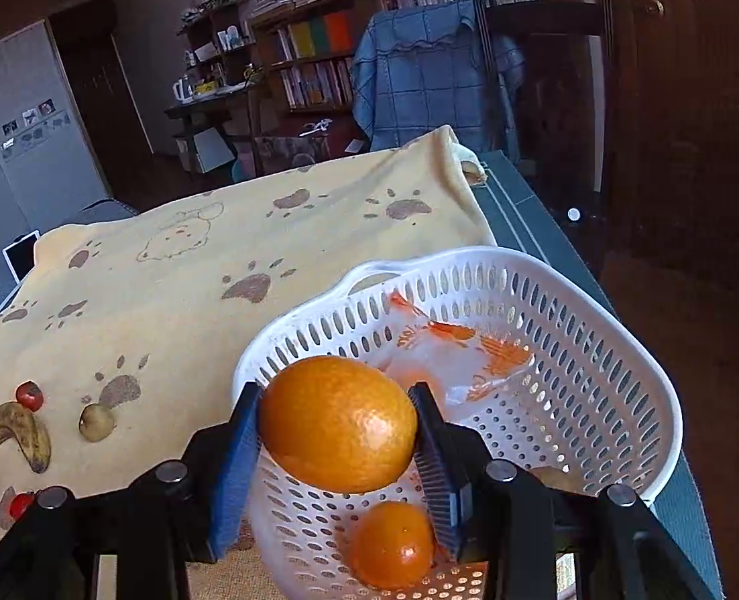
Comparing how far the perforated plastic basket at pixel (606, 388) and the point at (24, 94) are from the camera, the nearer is the perforated plastic basket at pixel (606, 388).
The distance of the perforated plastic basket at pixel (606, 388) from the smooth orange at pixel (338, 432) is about 0.13 metres.
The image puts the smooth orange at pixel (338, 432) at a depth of 0.10 metres.
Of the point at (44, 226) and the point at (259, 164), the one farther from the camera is the point at (44, 226).
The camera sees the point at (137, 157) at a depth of 4.48 metres.
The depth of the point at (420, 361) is 0.19 metres.
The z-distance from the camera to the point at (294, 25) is 1.72 metres.
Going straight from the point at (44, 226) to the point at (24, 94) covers 1.26 metres.
